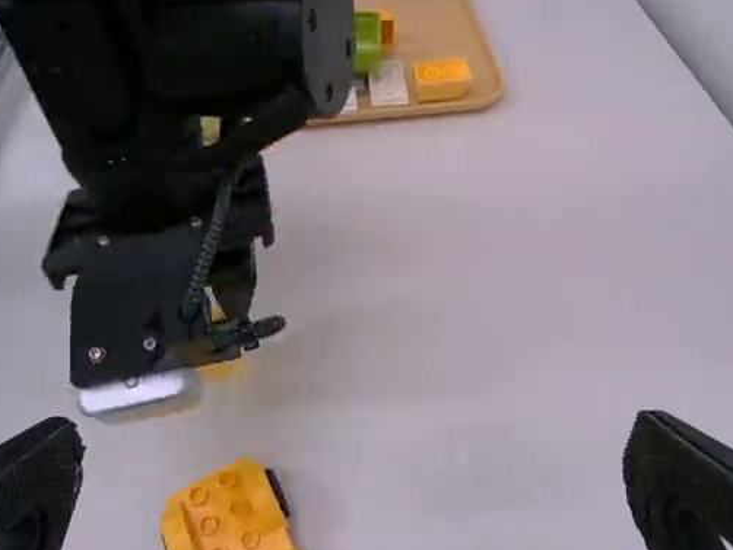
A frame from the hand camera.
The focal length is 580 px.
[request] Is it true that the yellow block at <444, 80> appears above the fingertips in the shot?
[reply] yes
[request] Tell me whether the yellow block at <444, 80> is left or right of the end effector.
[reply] right
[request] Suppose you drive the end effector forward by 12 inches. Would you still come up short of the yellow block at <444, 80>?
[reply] yes
